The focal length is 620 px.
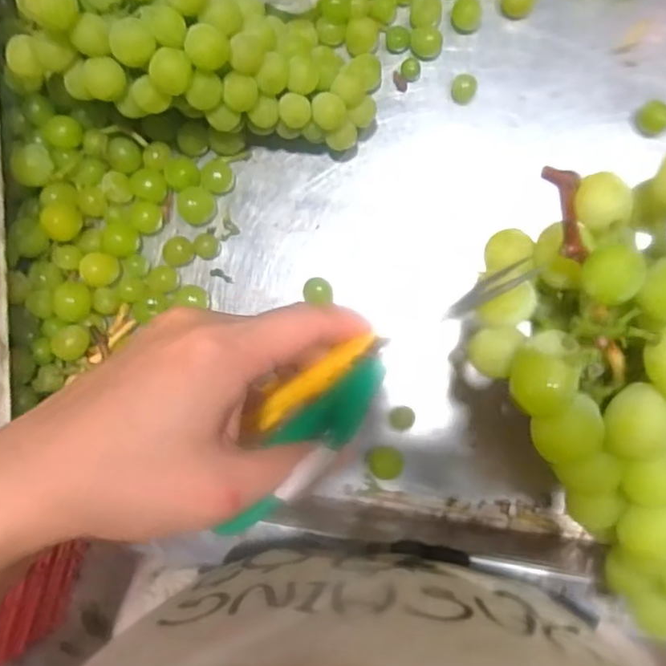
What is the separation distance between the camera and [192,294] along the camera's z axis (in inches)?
18.92

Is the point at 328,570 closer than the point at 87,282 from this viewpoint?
Yes

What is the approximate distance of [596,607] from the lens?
1.183ft

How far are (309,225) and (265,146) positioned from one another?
0.071m

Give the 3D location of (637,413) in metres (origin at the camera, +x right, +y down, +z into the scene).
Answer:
(0.113, 0.030, 0.223)

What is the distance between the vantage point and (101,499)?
206 mm

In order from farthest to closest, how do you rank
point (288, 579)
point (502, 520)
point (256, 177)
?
point (256, 177), point (502, 520), point (288, 579)

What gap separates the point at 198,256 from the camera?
1.575ft

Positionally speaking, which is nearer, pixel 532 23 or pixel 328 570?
pixel 328 570

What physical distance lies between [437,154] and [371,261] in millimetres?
97

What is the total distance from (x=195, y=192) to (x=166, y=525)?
32.0 centimetres

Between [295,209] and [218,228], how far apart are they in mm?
61

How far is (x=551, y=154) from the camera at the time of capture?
17.53 inches

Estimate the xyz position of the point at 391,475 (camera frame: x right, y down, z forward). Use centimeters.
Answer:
(4.4, 10.3, 45.1)

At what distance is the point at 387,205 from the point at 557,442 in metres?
0.279

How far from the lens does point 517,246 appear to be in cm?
25.6

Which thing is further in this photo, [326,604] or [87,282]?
[87,282]

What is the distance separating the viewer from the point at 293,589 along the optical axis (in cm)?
22.7

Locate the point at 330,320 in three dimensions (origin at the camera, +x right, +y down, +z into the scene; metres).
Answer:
(-0.001, -0.005, 0.237)

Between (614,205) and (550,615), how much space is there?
181 mm

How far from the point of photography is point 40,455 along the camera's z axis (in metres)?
0.205

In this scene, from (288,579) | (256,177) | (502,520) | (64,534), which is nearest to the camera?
(64,534)

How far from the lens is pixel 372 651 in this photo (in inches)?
7.20
